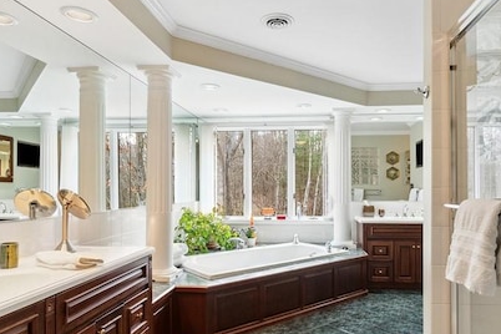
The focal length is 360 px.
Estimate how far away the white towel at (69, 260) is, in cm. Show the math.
Opposite edges: (35, 259), (103, 261)
True size ≈ 35.0 cm
Size in pixels = √((103 - 35)² + (261 - 259)²) = 68 px
Distance from the camera = focal length · true size / size in pixels = 360 · 35.0 / 68 = 185.3 cm
